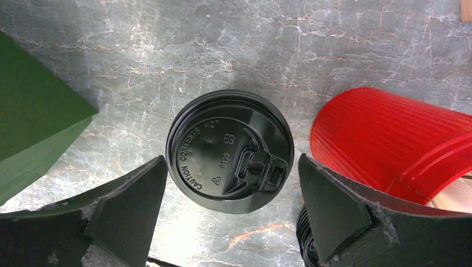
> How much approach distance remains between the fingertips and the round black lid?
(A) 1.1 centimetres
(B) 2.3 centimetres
A
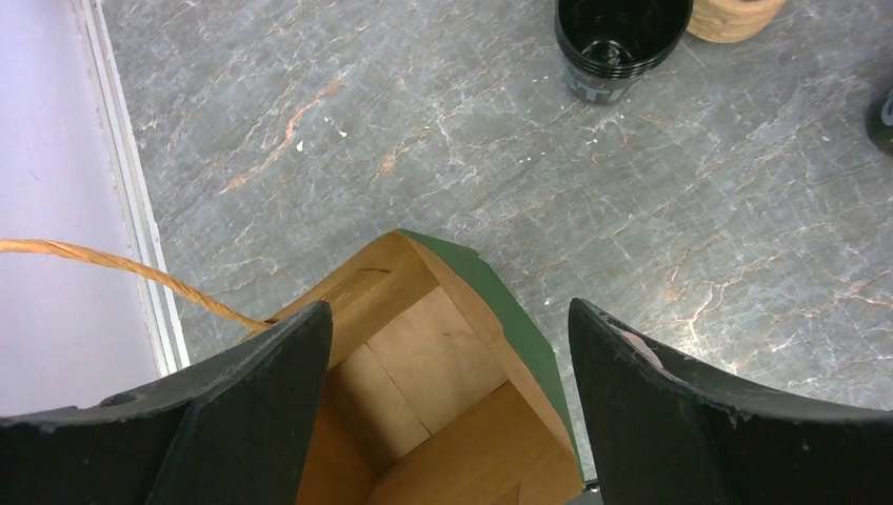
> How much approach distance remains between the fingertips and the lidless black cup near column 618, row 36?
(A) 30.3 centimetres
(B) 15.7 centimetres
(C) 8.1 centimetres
A
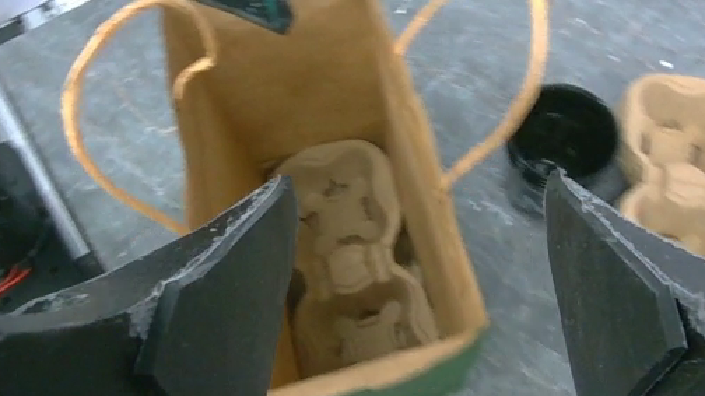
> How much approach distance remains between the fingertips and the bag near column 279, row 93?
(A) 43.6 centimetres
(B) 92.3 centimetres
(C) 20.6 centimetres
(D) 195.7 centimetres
C
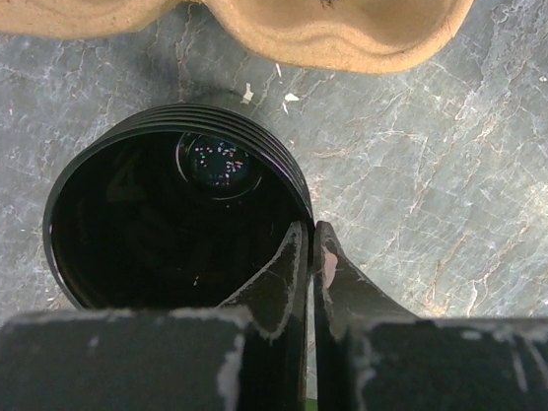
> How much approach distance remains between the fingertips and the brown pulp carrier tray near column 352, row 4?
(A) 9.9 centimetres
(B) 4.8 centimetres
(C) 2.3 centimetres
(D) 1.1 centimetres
A
